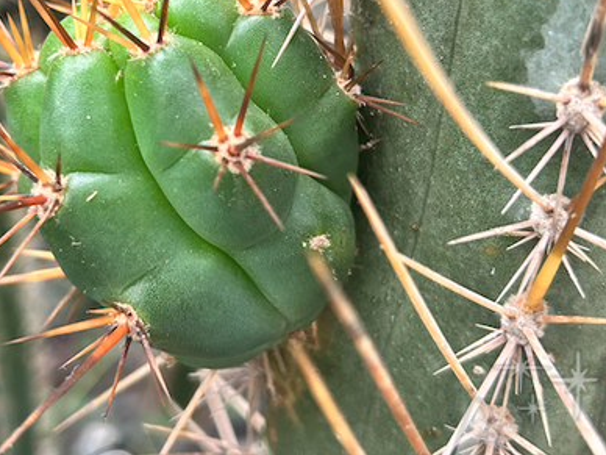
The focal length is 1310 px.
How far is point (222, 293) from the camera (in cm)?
14.3
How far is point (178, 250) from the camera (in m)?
0.14
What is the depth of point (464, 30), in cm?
14.6
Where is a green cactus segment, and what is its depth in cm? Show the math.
Location: (183, 189)
Endpoints: (130, 17), (261, 349)
Size in the image = √((261 - 130)² + (349 - 17)²) = 357 px
Real size ≈ 3.9 cm
Depth = focal length · real size / size in the image = 1310 · 3.9 / 357 = 14.3 cm
